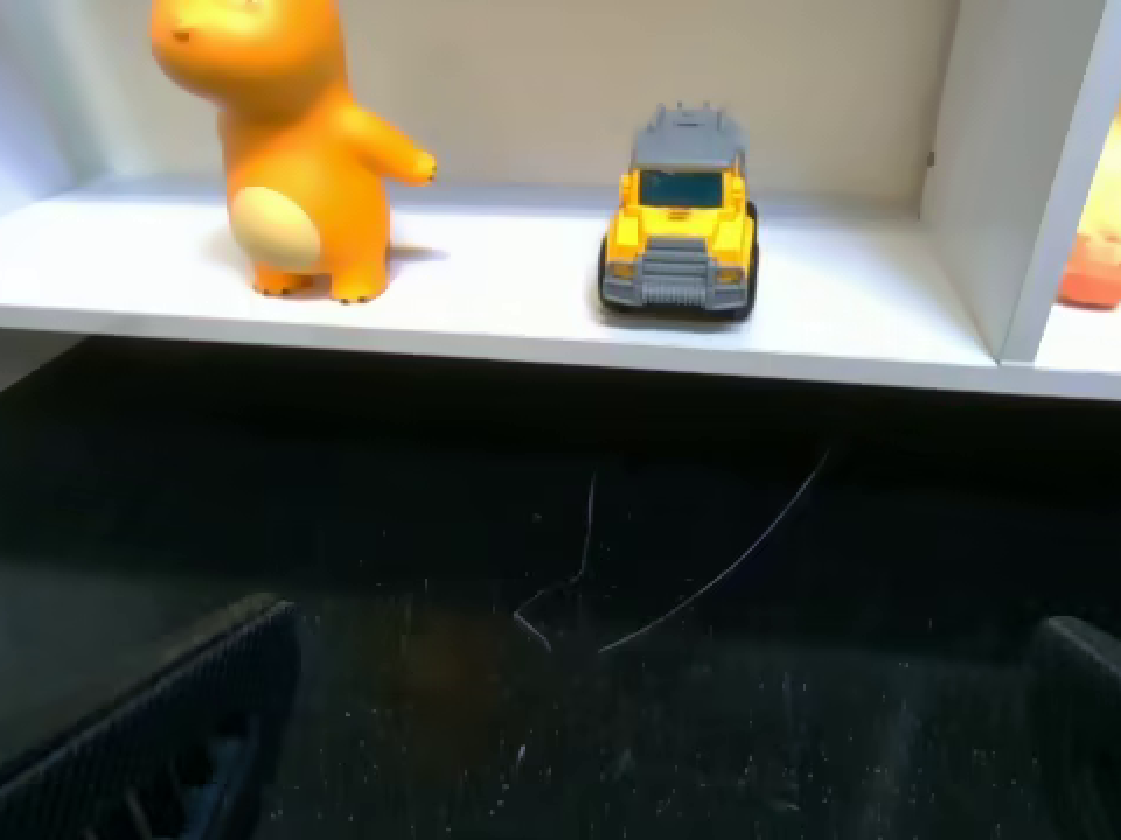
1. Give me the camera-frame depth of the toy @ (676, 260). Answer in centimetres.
29 centimetres
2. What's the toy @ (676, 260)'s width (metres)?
0.05 metres
